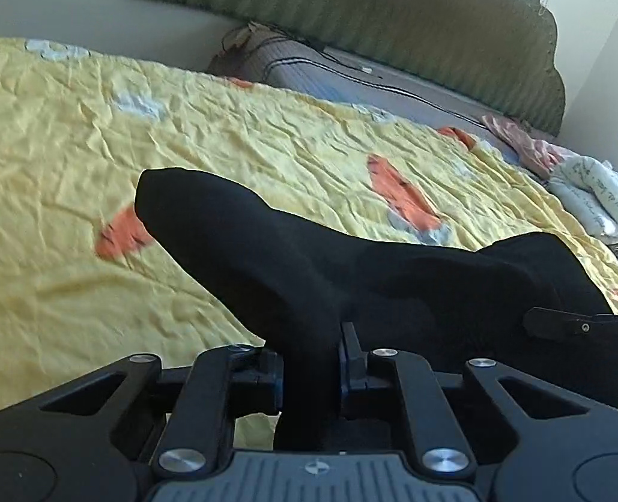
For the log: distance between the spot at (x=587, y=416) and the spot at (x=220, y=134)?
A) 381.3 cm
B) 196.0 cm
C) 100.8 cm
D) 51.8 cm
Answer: D
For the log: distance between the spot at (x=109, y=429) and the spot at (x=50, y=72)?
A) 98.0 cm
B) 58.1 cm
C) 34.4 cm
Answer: B
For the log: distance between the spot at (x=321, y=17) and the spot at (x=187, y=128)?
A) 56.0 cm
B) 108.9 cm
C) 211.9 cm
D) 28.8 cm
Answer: B
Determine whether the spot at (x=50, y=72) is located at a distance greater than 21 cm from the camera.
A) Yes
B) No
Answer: A
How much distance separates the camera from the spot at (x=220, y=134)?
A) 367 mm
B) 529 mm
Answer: B
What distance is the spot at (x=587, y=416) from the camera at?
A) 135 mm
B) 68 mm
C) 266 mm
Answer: B
